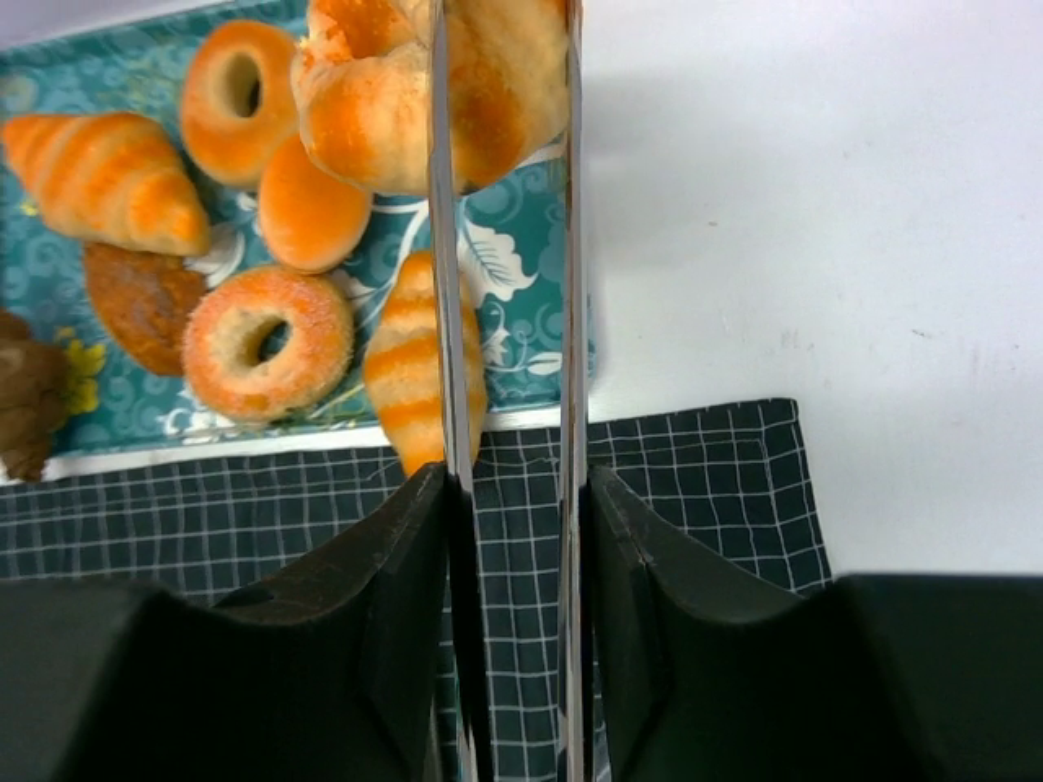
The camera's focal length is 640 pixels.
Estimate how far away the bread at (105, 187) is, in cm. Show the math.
Physical size ≈ 6.8 cm
Opposite edges: (105, 114), (105, 241)
Apparent size = 241 - 114 = 127 px
Distance = focal length · physical size / apparent size = 640 · 6.8 / 127 = 34.3 cm
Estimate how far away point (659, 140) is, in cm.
35.8
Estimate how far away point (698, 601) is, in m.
0.069
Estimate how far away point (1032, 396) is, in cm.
32.0
